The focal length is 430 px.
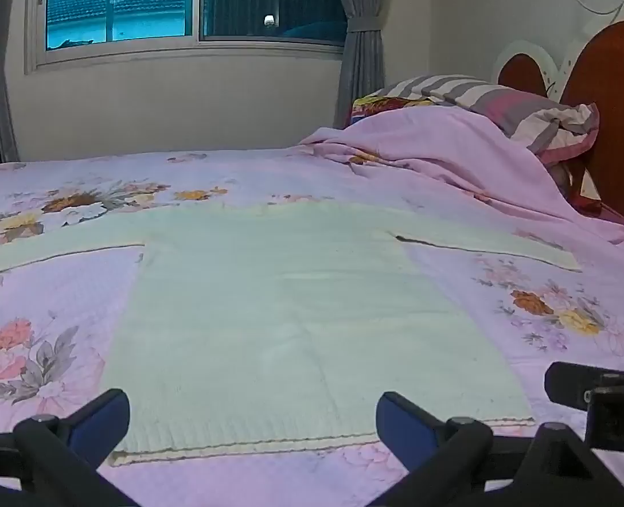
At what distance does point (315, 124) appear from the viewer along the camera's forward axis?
2135 mm

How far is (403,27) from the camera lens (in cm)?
202.7

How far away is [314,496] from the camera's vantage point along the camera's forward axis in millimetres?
235

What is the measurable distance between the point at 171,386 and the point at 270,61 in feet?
6.472

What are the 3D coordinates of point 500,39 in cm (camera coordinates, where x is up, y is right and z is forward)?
(89.6, 80.9, 149.2)

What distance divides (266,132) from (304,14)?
2.231 feet

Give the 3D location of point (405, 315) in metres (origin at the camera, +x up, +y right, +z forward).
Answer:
(-0.065, 0.102, 0.450)

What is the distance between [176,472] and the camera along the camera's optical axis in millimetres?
238

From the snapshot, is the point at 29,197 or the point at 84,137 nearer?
the point at 29,197

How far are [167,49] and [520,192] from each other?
172.8cm

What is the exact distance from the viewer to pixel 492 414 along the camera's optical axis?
31.1 centimetres

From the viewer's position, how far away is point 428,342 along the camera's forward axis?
40.6cm

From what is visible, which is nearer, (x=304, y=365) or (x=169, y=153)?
(x=304, y=365)

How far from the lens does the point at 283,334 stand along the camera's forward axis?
1.315 ft

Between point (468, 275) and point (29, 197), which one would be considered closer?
point (468, 275)

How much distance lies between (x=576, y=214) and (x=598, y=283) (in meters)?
0.357

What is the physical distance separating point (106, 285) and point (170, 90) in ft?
5.640

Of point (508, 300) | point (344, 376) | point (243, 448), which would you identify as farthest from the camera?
point (508, 300)

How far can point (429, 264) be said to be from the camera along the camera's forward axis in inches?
23.20

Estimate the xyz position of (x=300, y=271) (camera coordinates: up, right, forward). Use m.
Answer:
(-0.022, -0.014, 0.526)

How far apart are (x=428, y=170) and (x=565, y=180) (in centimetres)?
47.1

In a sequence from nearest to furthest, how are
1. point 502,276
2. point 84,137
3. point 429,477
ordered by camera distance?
point 429,477, point 502,276, point 84,137

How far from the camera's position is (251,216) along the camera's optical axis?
0.712m
